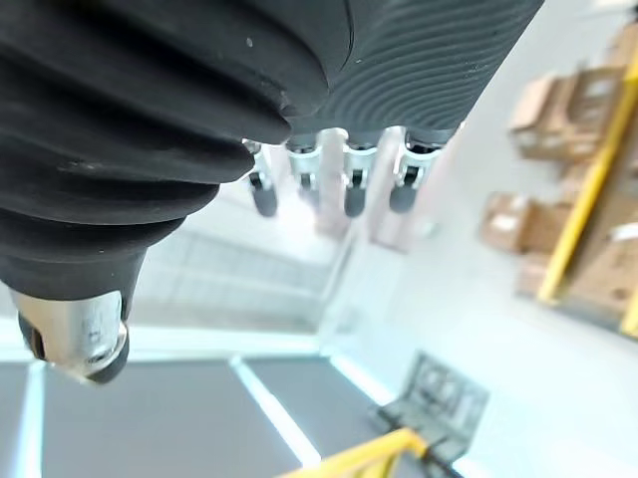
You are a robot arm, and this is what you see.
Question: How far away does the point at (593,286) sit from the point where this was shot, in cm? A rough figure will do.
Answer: 125 centimeters.

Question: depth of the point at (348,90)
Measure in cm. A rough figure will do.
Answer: 8 centimeters.

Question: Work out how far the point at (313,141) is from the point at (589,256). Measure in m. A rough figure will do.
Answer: 1.63 meters.

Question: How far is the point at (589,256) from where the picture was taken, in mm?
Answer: 1265 millimeters.

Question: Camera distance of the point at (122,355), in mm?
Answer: 141 millimeters.

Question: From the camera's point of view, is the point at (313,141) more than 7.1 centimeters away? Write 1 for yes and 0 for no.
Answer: 1

